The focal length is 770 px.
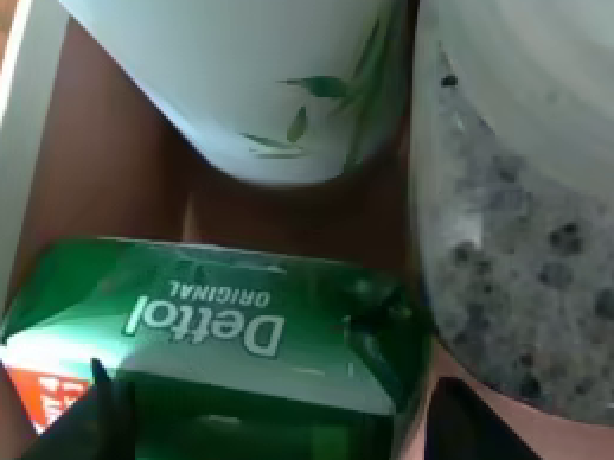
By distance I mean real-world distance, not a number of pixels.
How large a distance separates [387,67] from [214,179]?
85 mm

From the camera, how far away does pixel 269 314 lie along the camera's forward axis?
9.3 centimetres

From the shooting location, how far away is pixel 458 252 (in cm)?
8.1

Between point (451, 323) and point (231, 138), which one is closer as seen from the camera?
point (451, 323)

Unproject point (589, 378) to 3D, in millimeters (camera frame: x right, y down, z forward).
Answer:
(28, 15, 79)

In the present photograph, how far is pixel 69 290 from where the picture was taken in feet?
0.32

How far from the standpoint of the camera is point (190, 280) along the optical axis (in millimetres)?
97

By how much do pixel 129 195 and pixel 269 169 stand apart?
2.8cm

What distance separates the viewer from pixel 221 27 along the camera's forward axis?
0.07 metres

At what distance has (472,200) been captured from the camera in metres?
0.08

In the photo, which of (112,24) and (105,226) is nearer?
(112,24)

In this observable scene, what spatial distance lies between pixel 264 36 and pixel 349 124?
1.51 inches

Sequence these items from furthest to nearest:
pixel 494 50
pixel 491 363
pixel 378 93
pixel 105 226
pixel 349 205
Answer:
pixel 349 205 > pixel 105 226 > pixel 378 93 > pixel 491 363 > pixel 494 50

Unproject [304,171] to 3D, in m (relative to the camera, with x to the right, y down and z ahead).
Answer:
(-0.001, -0.011, 0.136)

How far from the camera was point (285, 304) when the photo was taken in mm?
94

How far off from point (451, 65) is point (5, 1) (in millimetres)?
168

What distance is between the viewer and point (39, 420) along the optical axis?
4.04 inches
